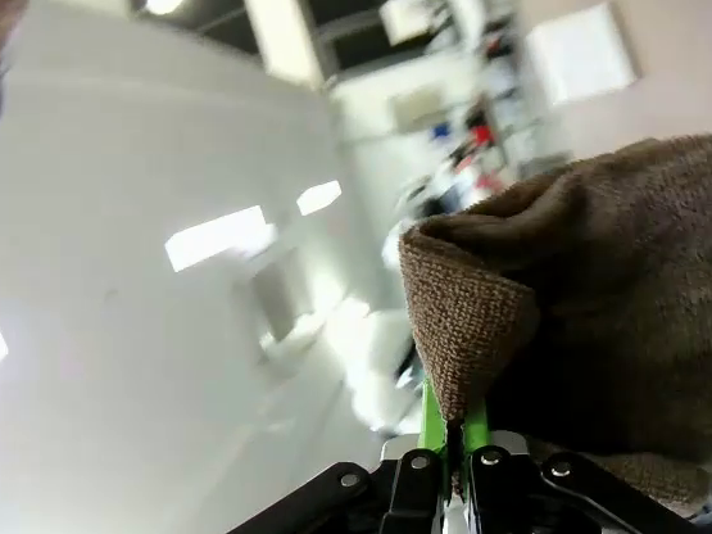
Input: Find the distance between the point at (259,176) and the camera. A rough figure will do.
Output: 3.6 m
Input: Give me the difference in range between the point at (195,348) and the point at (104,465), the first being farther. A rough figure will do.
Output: 0.8 m
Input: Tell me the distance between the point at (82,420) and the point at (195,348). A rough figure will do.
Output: 0.8 m
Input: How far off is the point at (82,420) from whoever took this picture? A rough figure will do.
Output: 1.5 m
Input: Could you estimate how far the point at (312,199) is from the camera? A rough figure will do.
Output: 4.5 m
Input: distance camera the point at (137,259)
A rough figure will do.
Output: 2.1 m
